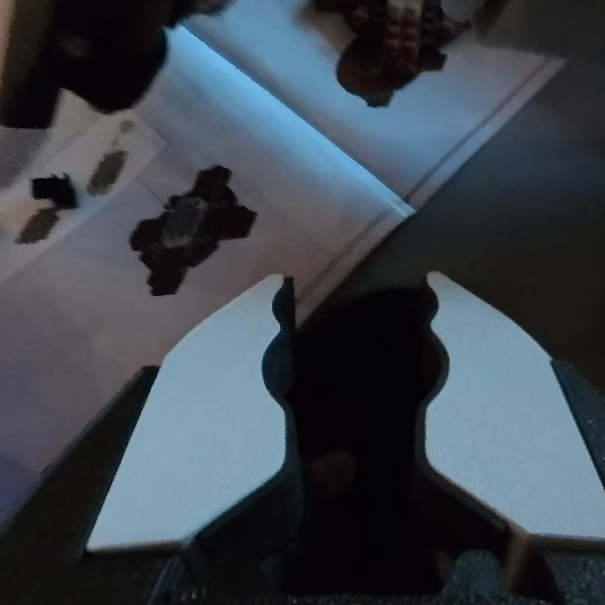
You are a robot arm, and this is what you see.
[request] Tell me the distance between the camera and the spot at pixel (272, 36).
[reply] Approx. 23.1 centimeters.
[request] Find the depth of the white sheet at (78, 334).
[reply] Approx. 18.7 centimeters.
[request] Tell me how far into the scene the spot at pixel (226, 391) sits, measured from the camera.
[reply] Approx. 8.9 centimeters.
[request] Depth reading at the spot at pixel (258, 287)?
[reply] Approx. 12.2 centimeters.
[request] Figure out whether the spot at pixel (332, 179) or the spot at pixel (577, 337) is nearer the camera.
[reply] The spot at pixel (577, 337).
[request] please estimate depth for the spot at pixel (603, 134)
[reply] Approx. 20.1 centimeters.
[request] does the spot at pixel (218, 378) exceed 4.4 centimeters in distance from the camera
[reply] Yes.
